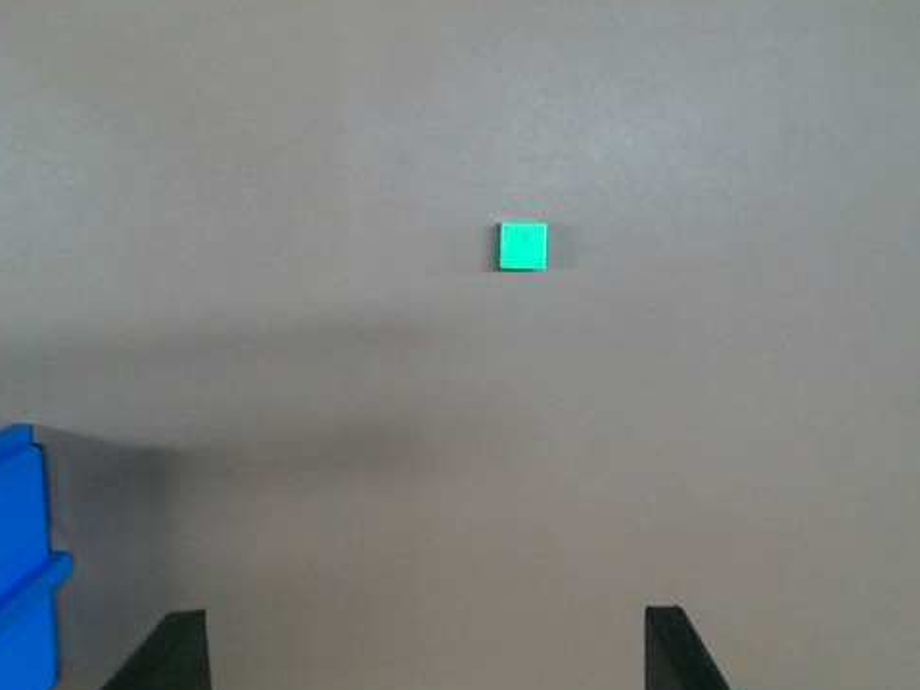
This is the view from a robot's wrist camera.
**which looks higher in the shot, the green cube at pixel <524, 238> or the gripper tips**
the green cube at pixel <524, 238>

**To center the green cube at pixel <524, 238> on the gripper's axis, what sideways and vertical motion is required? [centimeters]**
right 5.2, then up 9.9

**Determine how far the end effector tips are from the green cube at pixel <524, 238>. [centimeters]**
43.7

